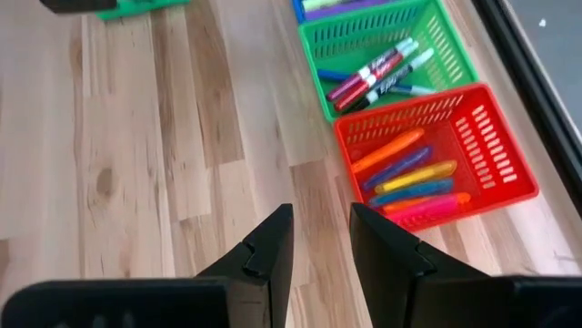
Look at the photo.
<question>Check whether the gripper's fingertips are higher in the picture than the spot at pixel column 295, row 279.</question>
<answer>yes</answer>
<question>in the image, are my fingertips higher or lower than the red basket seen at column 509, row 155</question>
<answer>lower</answer>
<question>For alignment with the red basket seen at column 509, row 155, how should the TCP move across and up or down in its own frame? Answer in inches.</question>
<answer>right by 7.2 in and down by 1.2 in</answer>
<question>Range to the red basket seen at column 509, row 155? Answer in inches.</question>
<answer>~10.6 in</answer>
